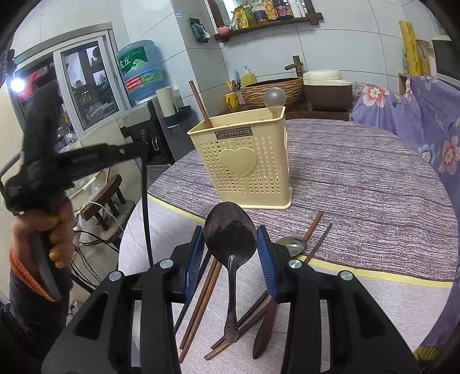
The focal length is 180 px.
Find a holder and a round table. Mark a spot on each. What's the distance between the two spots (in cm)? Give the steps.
Holder: at (244, 166), depth ≈ 26.0 cm
Round table: at (359, 187), depth ≈ 26.6 cm
Difference in the image plane ≈ 22.2 cm
Depth difference = 26.6 − 26.0 = 0.6 cm
Distance = √(difference in the image plane² + depth difference²) = √(22.2² + 0.6²) = 22.2 cm
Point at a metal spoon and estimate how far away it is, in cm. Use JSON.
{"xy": [293, 242], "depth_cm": 21.6}
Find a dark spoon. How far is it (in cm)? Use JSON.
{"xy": [230, 232], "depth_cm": 12.0}
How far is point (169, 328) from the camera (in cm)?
4.2
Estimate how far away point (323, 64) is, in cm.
84.2
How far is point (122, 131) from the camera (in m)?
1.01
